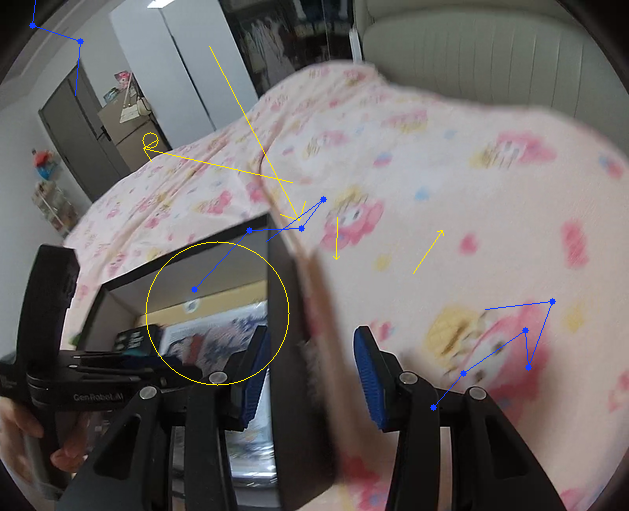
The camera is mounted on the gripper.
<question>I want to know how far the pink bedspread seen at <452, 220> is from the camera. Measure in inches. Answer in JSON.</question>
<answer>{"result_in": 7.2}</answer>
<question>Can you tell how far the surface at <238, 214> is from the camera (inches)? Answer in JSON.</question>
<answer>{"result_in": 16.1}</answer>
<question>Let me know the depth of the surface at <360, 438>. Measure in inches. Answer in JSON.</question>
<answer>{"result_in": 5.9}</answer>
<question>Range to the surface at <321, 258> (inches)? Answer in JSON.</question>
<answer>{"result_in": 10.8}</answer>
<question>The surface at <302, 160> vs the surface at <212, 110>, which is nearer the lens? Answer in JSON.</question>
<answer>{"result": "surface at <302, 160>"}</answer>
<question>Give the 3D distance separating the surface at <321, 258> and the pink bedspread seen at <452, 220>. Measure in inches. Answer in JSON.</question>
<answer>{"result_in": 5.8}</answer>
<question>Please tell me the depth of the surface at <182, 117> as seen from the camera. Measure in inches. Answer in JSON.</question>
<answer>{"result_in": 53.0}</answer>
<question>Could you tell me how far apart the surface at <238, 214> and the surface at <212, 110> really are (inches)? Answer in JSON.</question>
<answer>{"result_in": 60.7}</answer>
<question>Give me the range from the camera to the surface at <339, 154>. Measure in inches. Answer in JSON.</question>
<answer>{"result_in": 14.5}</answer>
